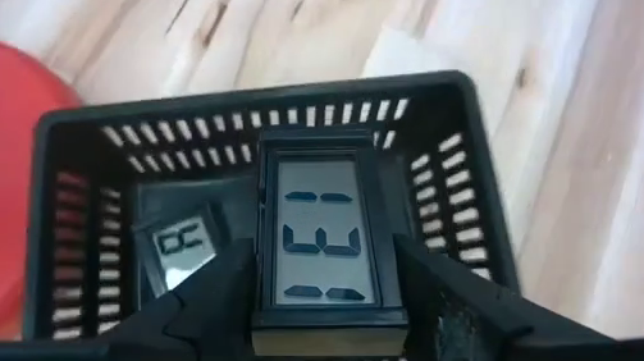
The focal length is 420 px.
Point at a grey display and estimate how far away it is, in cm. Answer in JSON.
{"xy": [323, 251], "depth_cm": 9.7}
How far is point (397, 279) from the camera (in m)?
0.093
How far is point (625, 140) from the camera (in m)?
0.195
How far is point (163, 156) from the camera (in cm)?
17.3
